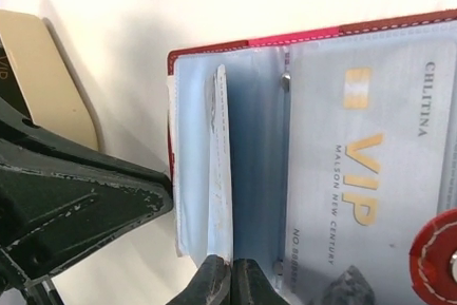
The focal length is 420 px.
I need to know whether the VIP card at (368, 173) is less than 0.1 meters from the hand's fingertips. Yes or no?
yes
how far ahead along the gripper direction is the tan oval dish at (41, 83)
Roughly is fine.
About 0.18 meters.
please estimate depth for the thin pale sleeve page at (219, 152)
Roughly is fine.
That's 0.15 meters.
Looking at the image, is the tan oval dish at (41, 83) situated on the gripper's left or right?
Left for the tan oval dish at (41, 83).
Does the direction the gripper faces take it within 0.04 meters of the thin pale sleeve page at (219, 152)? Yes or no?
yes
